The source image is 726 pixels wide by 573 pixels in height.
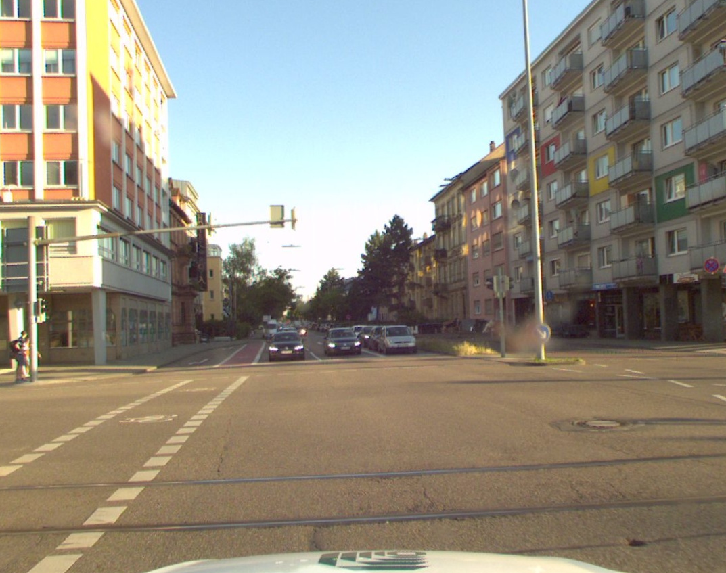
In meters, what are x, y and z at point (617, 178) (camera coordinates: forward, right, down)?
(37.92, 14.60, -6.11)

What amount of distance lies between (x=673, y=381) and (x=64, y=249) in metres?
29.0

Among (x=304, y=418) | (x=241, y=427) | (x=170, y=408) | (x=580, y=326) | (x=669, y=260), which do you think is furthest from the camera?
(x=580, y=326)

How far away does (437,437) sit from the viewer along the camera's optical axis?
7.84 meters

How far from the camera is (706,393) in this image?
10.6 meters

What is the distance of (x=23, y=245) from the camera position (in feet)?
82.2

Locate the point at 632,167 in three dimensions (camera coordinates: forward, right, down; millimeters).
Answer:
(35678, 14524, -6319)

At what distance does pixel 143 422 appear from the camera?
9.62m

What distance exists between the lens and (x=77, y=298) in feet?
127

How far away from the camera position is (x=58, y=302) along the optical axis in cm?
3865

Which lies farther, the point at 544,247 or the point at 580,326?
the point at 544,247

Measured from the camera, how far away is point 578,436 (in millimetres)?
7504

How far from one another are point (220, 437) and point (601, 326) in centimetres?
3847

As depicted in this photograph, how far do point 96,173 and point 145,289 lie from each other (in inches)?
485

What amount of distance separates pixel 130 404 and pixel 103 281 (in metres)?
25.1

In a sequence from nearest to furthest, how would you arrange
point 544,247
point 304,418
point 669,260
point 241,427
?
point 241,427 → point 304,418 → point 669,260 → point 544,247

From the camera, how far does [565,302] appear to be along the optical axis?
46427 millimetres

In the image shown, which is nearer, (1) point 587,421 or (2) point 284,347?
(1) point 587,421

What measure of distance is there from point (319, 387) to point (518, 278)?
41898mm

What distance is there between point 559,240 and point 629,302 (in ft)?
25.9

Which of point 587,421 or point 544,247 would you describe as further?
point 544,247

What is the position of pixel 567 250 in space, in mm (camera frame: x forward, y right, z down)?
(46453, 14374, -2455)

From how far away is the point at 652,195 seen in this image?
116 feet
